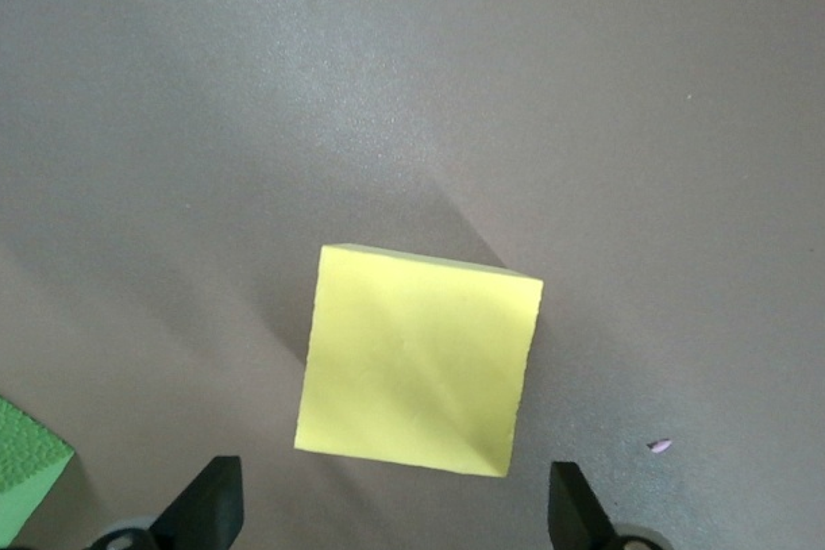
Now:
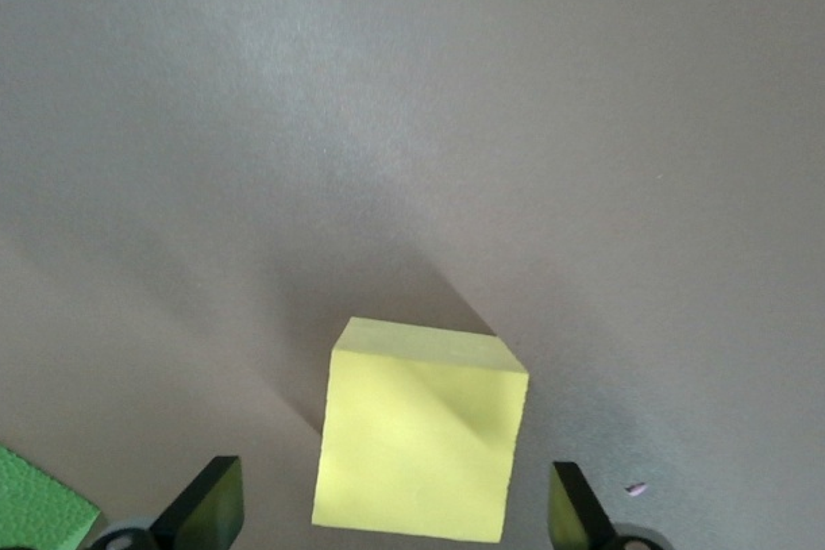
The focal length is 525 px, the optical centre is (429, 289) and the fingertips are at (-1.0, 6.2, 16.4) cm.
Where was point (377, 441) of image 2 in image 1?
[370, 353]
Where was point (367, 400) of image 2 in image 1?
[360, 305]
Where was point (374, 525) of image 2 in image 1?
[365, 451]
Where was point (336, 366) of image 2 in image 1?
[326, 265]
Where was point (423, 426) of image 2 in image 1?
[422, 339]
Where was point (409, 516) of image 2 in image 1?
[405, 444]
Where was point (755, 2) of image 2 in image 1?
out of view
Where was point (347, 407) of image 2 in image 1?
[337, 313]
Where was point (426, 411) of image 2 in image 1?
[425, 321]
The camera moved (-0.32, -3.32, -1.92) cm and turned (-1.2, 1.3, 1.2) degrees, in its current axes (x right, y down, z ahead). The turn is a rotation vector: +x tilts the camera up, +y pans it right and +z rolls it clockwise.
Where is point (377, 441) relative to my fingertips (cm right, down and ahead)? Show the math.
Same point in image 1: (370, 353)
Lens distortion: small
Corrected for the turn = (370, 353) rotated by (1.2, -1.3, -1.2) degrees = (359, 343)
Disparity in y = 343 - 441 = -98 px
Pixels from centre = 343 - 289 = 54 px
Depth = (focal length * move down - pixels from centre * move ahead) / disparity = (525 * (-3.32) - 54 * (-1.92)) / (-98) = (-1743 - (-103.68)) / (-98) = -1639.32 / (-98) = 16.7 cm
Right of the camera = (x - centre x) * depth / focal length = (377 - 429) * 16.7 / 525 = -1.7 cm
Down from the camera = (y - centre y) * depth / focal length = (441 - 289) * 16.7 / 525 = 4.8 cm
Offset = (right, down, depth) - fingertips = (-1.7, 4.8, 16.7) - (-1.0, 6.2, 16.4) = (-0.7, -1.4, 0.3) cm
If I closed now, would that point be between the fingertips? maybe
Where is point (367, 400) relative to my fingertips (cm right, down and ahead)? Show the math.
Same point in image 1: (360, 305)
Lens distortion: small
Corrected for the turn = (360, 305) rotated by (1.2, -1.3, -1.2) degrees = (348, 296)
Disparity in y = 296 - 400 = -104 px
Pixels from centre = 296 - 289 = 7 px
Depth = (focal length * move down - pixels from centre * move ahead) / disparity = (525 * (-3.32) - 7 * (-1.92)) / (-104) = (-1743 - (-13.44)) / (-104) = -1729.56 / (-104) = 16.6 cm
Right of the camera = (x - centre x) * depth / focal length = (367 - 429) * 16.6 / 525 = -2.0 cm
Down from the camera = (y - centre y) * depth / focal length = (400 - 289) * 16.6 / 525 = 3.5 cm
Offset = (right, down, depth) - fingertips = (-2.0, 3.5, 16.6) - (-1.0, 6.2, 16.4) = (-1.0, -2.7, 0.2) cm
If I closed now, would that point be between the fingertips? no
